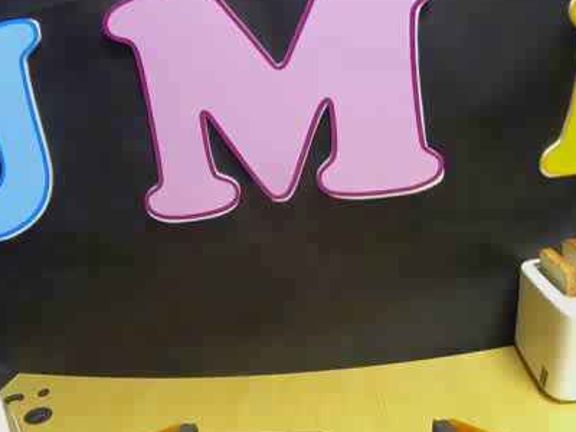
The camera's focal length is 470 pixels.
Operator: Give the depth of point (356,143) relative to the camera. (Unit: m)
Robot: about 0.516m
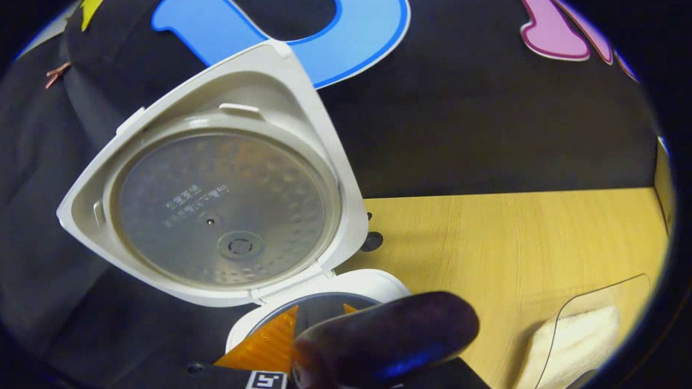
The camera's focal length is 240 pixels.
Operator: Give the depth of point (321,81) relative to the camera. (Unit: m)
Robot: about 0.249m
